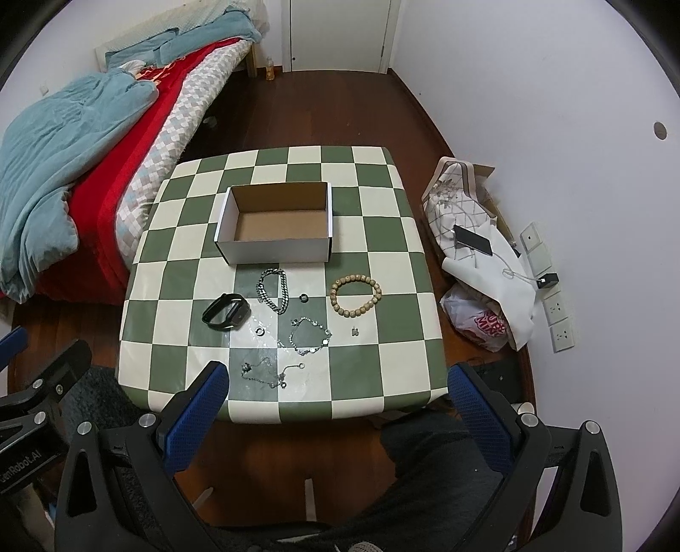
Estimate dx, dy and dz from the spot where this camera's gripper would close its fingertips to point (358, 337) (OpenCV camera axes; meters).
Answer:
(0.029, 0.038, 0.264)

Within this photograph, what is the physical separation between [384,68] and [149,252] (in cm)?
246.9

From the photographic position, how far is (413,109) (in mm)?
1510

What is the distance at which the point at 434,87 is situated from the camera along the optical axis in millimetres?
1169

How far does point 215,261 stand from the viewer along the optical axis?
0.429 m

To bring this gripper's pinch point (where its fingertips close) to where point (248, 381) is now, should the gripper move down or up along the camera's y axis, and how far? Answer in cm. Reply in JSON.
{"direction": "down", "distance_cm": 10.1}

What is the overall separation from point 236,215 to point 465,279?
0.634 meters

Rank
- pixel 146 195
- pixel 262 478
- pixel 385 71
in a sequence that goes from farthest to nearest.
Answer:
pixel 385 71, pixel 262 478, pixel 146 195

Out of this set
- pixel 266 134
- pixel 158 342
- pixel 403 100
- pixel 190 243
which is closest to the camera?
pixel 158 342

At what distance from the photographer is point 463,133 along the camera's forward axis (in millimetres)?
1034

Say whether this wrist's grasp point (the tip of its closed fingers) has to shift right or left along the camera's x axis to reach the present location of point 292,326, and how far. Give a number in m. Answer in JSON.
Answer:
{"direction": "left", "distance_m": 0.071}

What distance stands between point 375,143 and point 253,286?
1224 mm

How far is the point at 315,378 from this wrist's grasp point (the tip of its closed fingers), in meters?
0.256

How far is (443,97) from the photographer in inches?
44.01

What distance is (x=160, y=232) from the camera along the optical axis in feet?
1.468

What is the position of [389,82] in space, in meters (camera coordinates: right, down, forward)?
(0.440, -1.783, 1.715)

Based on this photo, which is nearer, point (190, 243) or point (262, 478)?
point (190, 243)

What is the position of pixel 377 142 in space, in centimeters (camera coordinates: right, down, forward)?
(21.6, -81.2, 128.2)

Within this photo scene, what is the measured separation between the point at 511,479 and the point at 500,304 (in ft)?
2.335

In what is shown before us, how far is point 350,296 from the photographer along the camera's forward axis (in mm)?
420

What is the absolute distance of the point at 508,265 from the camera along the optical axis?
2.398ft

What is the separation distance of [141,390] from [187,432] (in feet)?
1.311

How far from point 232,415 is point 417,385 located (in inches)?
11.08

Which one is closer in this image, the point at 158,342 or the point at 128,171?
the point at 158,342

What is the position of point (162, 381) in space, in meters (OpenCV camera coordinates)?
(-0.285, 0.151, 0.336)

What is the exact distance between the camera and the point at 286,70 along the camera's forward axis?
1.685 meters
